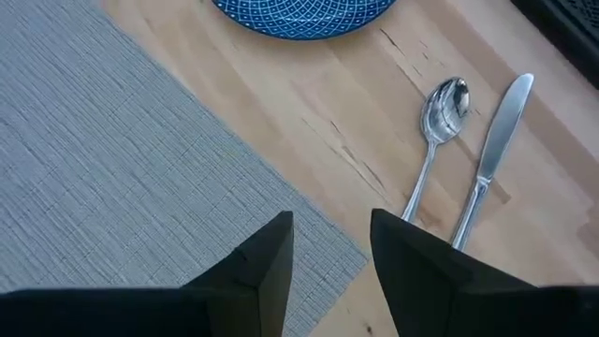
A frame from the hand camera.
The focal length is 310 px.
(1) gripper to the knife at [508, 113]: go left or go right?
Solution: right
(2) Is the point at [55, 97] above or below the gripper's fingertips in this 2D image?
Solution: above
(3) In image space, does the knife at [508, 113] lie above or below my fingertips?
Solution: above
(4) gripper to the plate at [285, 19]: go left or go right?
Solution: left
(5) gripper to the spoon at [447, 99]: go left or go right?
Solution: right
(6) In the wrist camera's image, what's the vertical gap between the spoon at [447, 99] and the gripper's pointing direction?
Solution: 2 cm up
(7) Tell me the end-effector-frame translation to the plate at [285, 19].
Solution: 3 cm left / 9 cm up / 22 cm forward
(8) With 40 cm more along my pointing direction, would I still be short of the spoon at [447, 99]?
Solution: no
